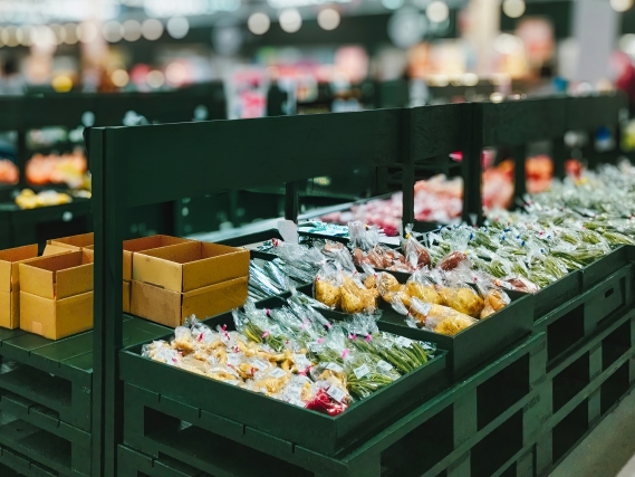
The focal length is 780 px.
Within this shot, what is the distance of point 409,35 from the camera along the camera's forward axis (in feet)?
63.4

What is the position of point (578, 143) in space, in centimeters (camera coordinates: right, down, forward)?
(299, -109, 893)

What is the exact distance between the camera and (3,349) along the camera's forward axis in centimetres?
253

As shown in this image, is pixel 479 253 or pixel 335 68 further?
pixel 335 68

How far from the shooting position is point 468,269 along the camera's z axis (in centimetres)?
302

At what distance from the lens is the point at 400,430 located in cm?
206

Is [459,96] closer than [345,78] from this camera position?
Yes

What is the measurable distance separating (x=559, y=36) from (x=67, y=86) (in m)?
9.33

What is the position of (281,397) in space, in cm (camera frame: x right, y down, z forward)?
(-10, 43, 211)

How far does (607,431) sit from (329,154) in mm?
1739

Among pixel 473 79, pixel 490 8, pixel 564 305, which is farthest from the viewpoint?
pixel 490 8

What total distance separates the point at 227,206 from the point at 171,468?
3.79m

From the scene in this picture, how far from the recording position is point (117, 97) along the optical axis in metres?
6.89

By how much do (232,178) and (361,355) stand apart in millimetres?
719

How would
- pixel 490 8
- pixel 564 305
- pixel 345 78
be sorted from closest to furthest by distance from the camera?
pixel 564 305 < pixel 490 8 < pixel 345 78

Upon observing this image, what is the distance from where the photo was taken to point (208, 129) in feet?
8.08

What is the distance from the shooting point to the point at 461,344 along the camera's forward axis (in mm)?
2380

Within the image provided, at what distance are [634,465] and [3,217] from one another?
3952mm

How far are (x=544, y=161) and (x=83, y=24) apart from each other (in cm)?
1940

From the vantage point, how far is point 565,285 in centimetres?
307

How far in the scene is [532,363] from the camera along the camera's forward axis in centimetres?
273

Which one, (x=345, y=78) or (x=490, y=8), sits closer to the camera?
(x=490, y=8)

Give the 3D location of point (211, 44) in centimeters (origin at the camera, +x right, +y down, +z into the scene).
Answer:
(-332, -608, 2441)
